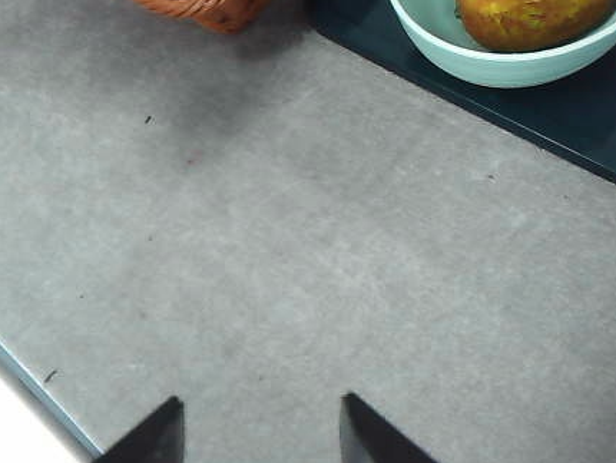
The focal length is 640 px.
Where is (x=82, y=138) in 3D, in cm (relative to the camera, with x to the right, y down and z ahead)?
(-13.8, -5.7, 38.9)

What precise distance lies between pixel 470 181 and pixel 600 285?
0.075m

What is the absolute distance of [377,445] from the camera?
98 mm

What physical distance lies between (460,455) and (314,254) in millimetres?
115

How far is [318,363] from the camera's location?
30.6 centimetres

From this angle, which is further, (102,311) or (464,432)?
(102,311)

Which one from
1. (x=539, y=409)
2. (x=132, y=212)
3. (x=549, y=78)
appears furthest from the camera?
(x=132, y=212)

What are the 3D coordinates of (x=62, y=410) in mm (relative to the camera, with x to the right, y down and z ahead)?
(-128, 94, 326)

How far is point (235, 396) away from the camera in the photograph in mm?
309

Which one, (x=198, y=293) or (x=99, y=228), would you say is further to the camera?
(x=99, y=228)

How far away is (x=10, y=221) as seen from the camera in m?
0.378

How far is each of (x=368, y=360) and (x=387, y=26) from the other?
185 millimetres

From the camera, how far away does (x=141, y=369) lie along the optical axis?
1.064ft

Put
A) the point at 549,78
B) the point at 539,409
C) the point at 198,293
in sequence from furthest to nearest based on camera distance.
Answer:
the point at 198,293 → the point at 549,78 → the point at 539,409

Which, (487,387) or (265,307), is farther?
(265,307)

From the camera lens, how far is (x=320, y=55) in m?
0.372

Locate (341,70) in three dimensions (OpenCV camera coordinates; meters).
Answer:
(0.018, -0.089, 0.365)

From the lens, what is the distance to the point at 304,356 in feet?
1.012

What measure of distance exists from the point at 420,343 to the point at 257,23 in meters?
0.214

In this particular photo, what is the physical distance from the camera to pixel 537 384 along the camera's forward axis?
0.283 meters

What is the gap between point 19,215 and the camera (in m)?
0.378

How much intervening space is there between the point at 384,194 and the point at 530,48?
0.306 ft

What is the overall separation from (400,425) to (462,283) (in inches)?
2.81
